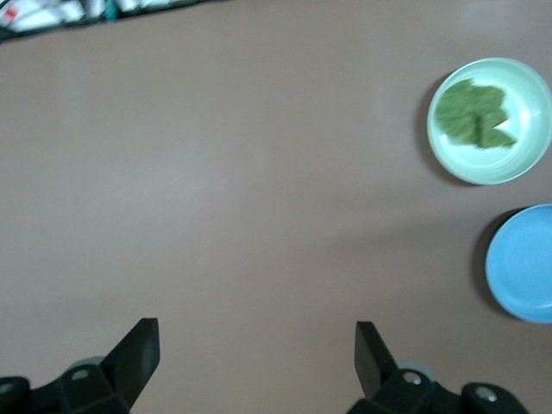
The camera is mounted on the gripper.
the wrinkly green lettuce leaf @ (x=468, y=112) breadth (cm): 11.2
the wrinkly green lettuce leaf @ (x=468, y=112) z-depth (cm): 53.6
